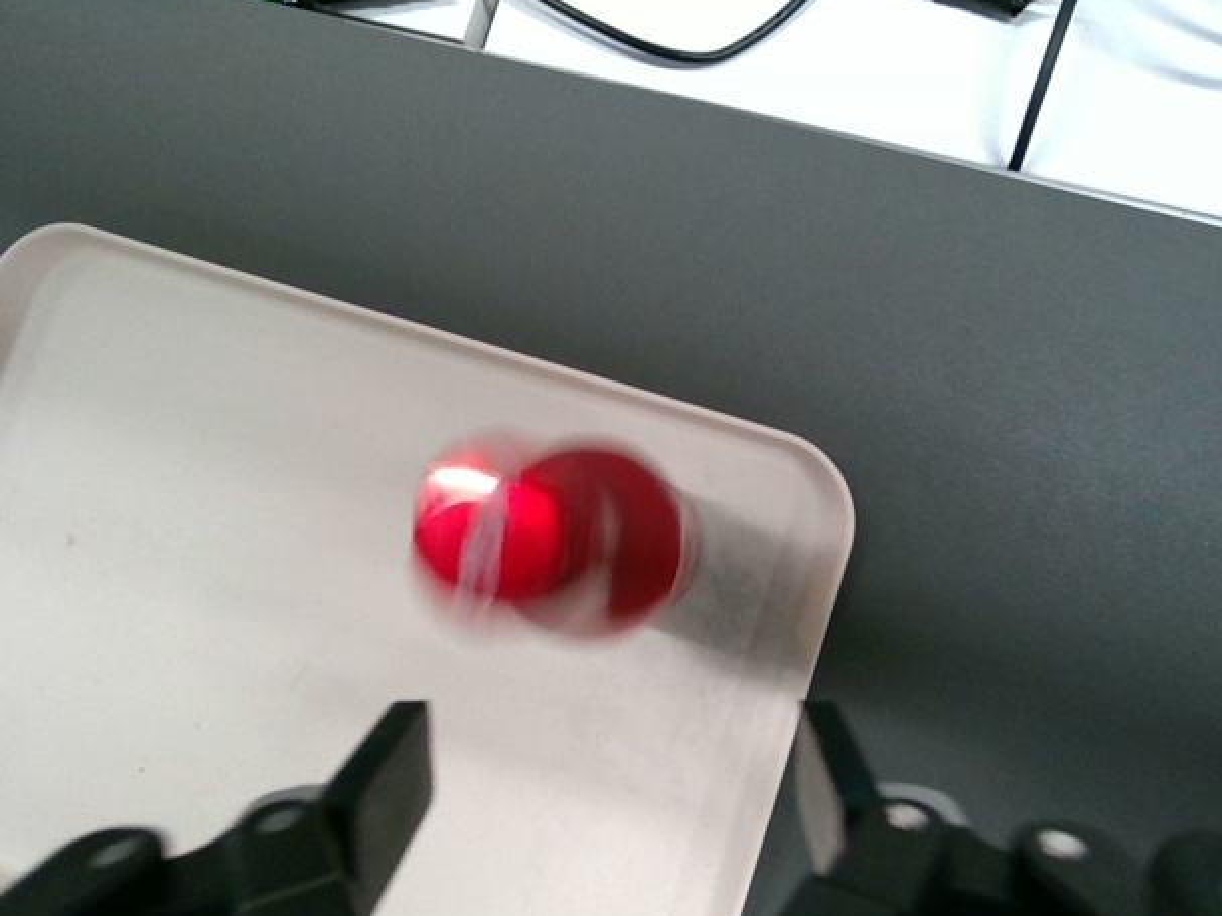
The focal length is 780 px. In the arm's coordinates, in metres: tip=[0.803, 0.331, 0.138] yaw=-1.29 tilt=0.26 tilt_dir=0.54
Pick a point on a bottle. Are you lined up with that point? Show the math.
Bottle: pixel (548, 540)
Where the gripper would land: (659, 643)
Error right in the picture ≈ -0.006 m
Error up in the picture ≈ 0.036 m
Picture right, in the arm's axes = (cos(yaw), sin(yaw)) = (cos(-1.29), sin(-1.29)) = (0.277, -0.961)
Picture up, in the arm's axes = (-sin(yaw), cos(yaw)) = (0.961, 0.277)
Move = error right × picture right + error up × picture up = -0.006 × (0.277, -0.961) + 0.036 × (0.961, 0.277) = (0.033, 0.016) m
New position = tip + move = (0.803, 0.331) + (0.033, 0.016) = (0.836, 0.347) m
Distance to move = √(0.033² + 0.016²) = 0.037 m
Lined up (within 0.02 m)? 0.037 ≥ 0.02, so no
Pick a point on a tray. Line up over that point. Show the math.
Tray: pixel (224, 584)
Where the gripper would land: (659, 643)
Error right in the picture ≈ -0.184 m
Error up in the picture ≈ 0.025 m
Picture right, in the arm's axes = (cos(yaw), sin(yaw)) = (cos(-1.29), sin(-1.29)) = (0.277, -0.961)
Picture up, in the arm's axes = (-sin(yaw), cos(yaw)) = (0.961, 0.277)
Move = error right × picture right + error up × picture up = -0.184 × (0.277, -0.961) + 0.025 × (0.961, 0.277) = (-0.027, 0.184) m
New position = tip + move = (0.803, 0.331) + (-0.027, 0.184) = (0.776, 0.515) m
Distance to move = √((-0.027)² + 0.184²) = 0.186 m
Lined up to begin with (within 0.02 m)? 0.186 ≥ 0.02, so no
